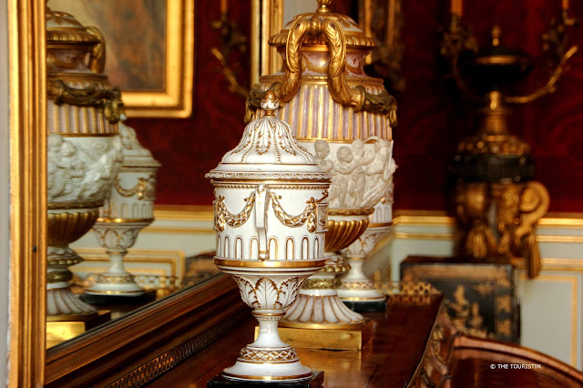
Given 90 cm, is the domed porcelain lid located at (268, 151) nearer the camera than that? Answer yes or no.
no
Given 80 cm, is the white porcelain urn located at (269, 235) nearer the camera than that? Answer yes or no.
no
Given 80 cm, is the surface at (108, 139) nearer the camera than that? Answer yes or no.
no
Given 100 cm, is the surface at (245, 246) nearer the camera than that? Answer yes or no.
no
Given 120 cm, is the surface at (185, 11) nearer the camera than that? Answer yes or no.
no
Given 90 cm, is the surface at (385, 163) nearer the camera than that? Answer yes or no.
no
